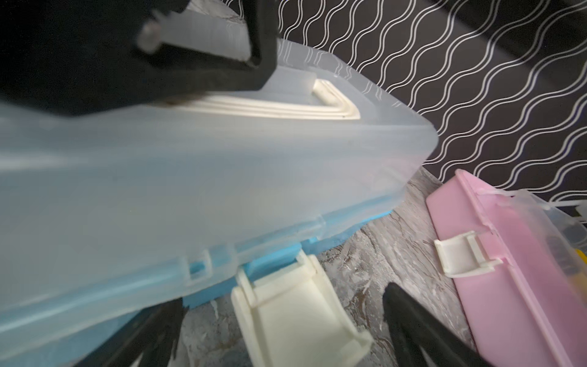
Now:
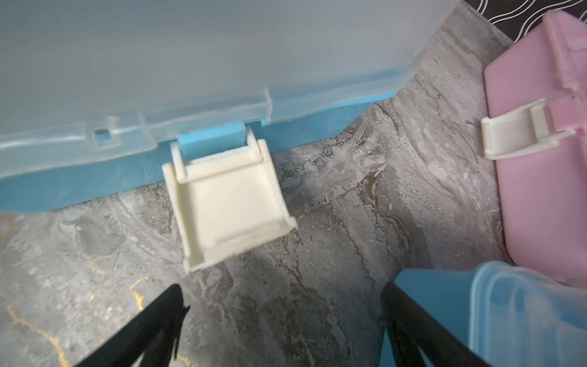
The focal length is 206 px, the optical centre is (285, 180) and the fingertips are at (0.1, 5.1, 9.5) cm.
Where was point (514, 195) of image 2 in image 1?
[476, 312]
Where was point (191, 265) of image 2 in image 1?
out of view
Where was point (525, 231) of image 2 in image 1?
[495, 351]
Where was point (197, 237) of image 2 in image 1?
out of view
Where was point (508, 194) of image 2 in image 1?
[471, 311]
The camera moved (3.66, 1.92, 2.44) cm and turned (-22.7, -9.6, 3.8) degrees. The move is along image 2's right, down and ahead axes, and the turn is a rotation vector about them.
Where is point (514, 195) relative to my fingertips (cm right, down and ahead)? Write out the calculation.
Match in image 1: (476, 312)
Lens distortion: small, but non-square pixels can throw off triangulation
Depth: about 20.8 cm
Right of the camera: about 23.3 cm
Down from the camera: about 1.4 cm
From the fingertips = (right, down, depth) - fingertips = (23.3, 1.4, 20.8) - (0.1, 5.1, 9.5) = (23.2, -3.7, 11.3) cm
Is that point where the fingertips would close? no
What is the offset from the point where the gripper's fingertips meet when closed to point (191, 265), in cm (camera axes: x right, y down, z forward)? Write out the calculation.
Match in image 1: out of view, so can't triangulate
Depth: about 9.1 cm
Right of the camera: about -4.1 cm
Down from the camera: about 3.5 cm
From the fingertips = (right, down, depth) - fingertips = (-4.1, 3.5, 9.1) - (0.1, 5.1, 9.5) = (-4.2, -1.6, -0.4) cm
Is that point where the fingertips would close? maybe
